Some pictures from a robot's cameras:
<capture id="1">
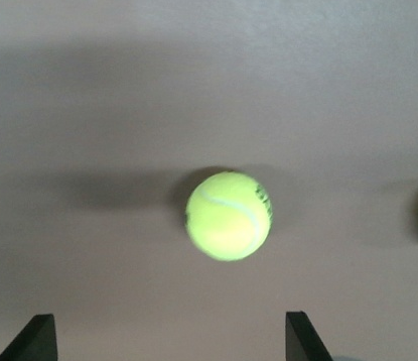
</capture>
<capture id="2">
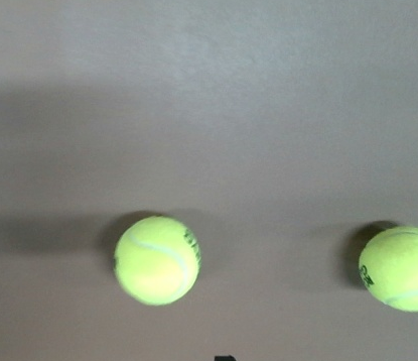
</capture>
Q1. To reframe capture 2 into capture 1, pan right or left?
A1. left

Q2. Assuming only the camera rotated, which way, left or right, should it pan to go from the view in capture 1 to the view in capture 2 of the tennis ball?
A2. right

